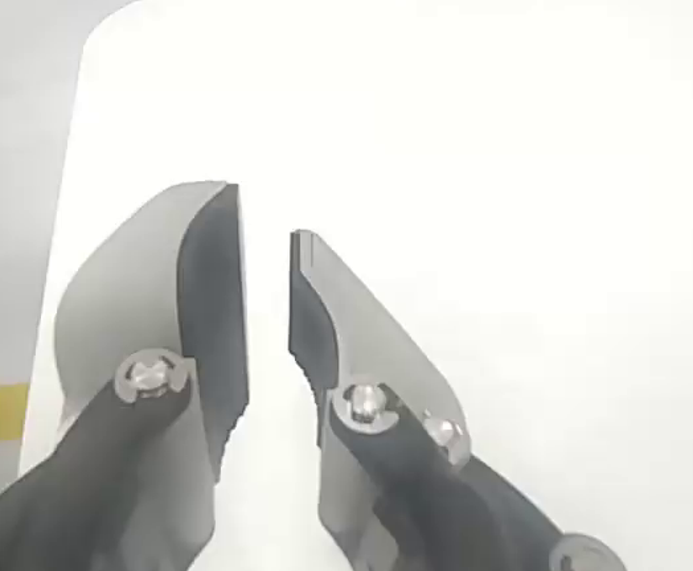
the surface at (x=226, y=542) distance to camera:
23.9 cm
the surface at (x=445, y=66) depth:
36.4 cm
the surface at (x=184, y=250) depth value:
11.1 cm
